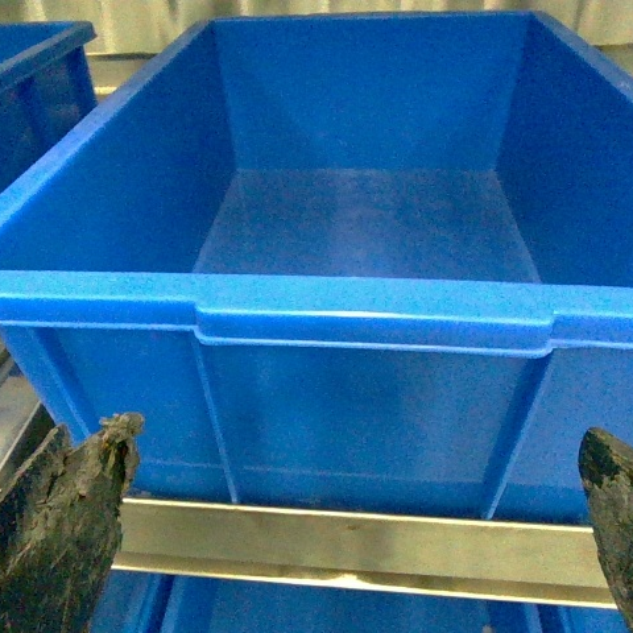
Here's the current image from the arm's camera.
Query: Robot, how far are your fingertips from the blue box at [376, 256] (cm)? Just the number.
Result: 41.6
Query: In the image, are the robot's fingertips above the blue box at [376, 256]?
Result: no
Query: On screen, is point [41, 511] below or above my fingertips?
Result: below
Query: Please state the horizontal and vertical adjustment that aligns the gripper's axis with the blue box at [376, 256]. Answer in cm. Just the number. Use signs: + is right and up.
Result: 5.4, -12.7
